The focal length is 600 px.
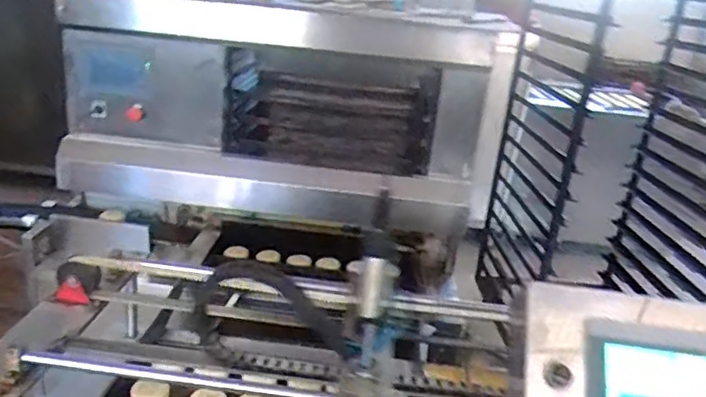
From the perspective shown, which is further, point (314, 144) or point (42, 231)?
point (314, 144)

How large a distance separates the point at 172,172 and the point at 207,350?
98.3cm

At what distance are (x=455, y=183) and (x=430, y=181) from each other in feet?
0.360

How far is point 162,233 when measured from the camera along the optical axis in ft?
5.994

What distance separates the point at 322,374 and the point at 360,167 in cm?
119.5

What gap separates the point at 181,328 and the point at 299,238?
50.7cm

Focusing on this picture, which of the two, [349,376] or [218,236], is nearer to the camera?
[349,376]

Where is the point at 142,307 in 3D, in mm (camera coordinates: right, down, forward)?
(-456, 236, 1294)

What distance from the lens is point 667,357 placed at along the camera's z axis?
0.746 m

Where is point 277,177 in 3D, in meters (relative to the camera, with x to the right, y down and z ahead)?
(-0.262, -0.074, 2.082)

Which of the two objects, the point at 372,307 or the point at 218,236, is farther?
the point at 218,236

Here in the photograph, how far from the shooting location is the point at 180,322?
1488 millimetres

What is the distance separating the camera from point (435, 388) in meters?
0.998

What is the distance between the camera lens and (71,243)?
1764 millimetres

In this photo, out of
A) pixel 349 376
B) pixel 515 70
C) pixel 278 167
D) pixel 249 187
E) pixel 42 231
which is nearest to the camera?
pixel 349 376

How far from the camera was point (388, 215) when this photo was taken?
6.092ft

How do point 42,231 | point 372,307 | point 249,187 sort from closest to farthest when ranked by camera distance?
point 372,307
point 42,231
point 249,187

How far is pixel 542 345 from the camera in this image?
753 mm

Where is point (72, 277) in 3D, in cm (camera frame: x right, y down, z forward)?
(-51.8, 14.7, 109.4)

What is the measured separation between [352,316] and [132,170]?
3.433ft

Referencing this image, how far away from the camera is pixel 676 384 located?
74.1 cm

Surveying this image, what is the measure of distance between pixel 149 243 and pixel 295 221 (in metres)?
0.449

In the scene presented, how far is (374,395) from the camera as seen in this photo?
88.0 cm
